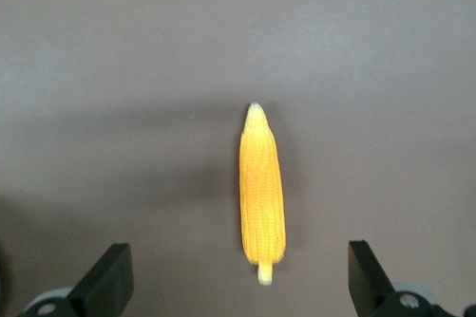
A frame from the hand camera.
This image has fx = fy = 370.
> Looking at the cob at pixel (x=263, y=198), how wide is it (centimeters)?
4.7 centimeters
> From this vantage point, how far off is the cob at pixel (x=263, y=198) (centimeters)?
39.1 centimeters
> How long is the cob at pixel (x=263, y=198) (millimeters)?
208 millimeters
